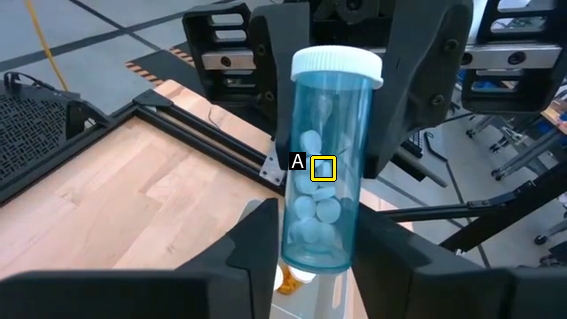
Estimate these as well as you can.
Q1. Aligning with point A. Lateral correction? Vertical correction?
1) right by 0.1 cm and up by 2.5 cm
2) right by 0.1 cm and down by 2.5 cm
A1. 1)

